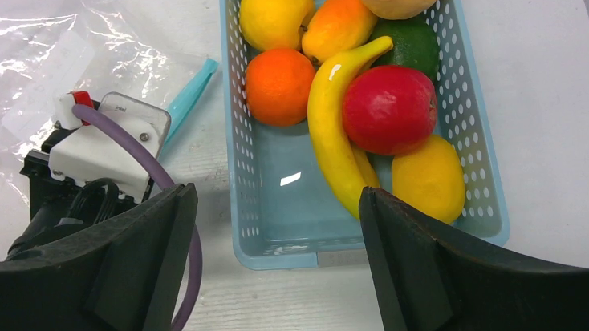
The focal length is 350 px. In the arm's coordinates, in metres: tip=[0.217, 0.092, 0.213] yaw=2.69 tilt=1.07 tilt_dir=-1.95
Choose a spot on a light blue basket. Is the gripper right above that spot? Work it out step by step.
Light blue basket: at (294, 224)
Going straight down, the gripper lands at: (307, 205)
Error right in the image ≈ -0.014 m
Error up in the image ≈ -0.020 m
Image right, in the arm's axes = (cos(yaw), sin(yaw)) = (cos(2.69), sin(2.69)) = (-0.900, 0.436)
Image up, in the arm's axes = (-sin(yaw), cos(yaw)) = (-0.436, -0.900)
Move = error right × image right + error up × image up = -0.014 × (-0.900, 0.436) + (-0.020) × (-0.436, -0.900) = (0.021, 0.012) m
Goal = tip + move = (0.217, 0.092) + (0.021, 0.012) = (0.238, 0.104) m
Distance to move = √(0.021² + 0.012²) = 0.024 m
Lined up (within 0.02 m)? 0.024 ≥ 0.02, so no
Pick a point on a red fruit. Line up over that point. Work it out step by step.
Red fruit: at (391, 98)
Going straight down, the gripper lands at: (307, 205)
Error right in the image ≈ 0.071 m
Error up in the image ≈ 0.078 m
Image right, in the arm's axes = (cos(yaw), sin(yaw)) = (cos(2.69), sin(2.69)) = (-0.900, 0.436)
Image up, in the arm's axes = (-sin(yaw), cos(yaw)) = (-0.436, -0.900)
Move = error right × image right + error up × image up = 0.071 × (-0.900, 0.436) + 0.078 × (-0.436, -0.900) = (-0.098, -0.039) m
Goal = tip + move = (0.217, 0.092) + (-0.098, -0.039) = (0.119, 0.053) m
Distance to move = √((-0.098)² + (-0.039)²) = 0.105 m
Lined up to begin with (within 0.02 m)? 0.105 ≥ 0.02, so no
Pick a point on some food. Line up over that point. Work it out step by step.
Food: at (277, 2)
Going straight down, the gripper lands at: (307, 205)
Error right in the image ≈ -0.022 m
Error up in the image ≈ 0.189 m
Image right, in the arm's axes = (cos(yaw), sin(yaw)) = (cos(2.69), sin(2.69)) = (-0.900, 0.436)
Image up, in the arm's axes = (-sin(yaw), cos(yaw)) = (-0.436, -0.900)
Move = error right × image right + error up × image up = -0.022 × (-0.900, 0.436) + 0.189 × (-0.436, -0.900) = (-0.063, -0.180) m
Goal = tip + move = (0.217, 0.092) + (-0.063, -0.180) = (0.154, -0.088) m
Distance to move = √((-0.063)² + (-0.180)²) = 0.191 m
Lined up to begin with (within 0.02 m)? 0.191 ≥ 0.02, so no
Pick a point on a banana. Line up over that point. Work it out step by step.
Banana: at (343, 162)
Going straight down, the gripper lands at: (307, 205)
Error right in the image ≈ 0.035 m
Error up in the image ≈ 0.034 m
Image right, in the arm's axes = (cos(yaw), sin(yaw)) = (cos(2.69), sin(2.69)) = (-0.900, 0.436)
Image up, in the arm's axes = (-sin(yaw), cos(yaw)) = (-0.436, -0.900)
Move = error right × image right + error up × image up = 0.035 × (-0.900, 0.436) + 0.034 × (-0.436, -0.900) = (-0.046, -0.015) m
Goal = tip + move = (0.217, 0.092) + (-0.046, -0.015) = (0.171, 0.077) m
Distance to move = √((-0.046)² + (-0.015)²) = 0.048 m
Lined up to begin with (within 0.02 m)? 0.048 ≥ 0.02, so no
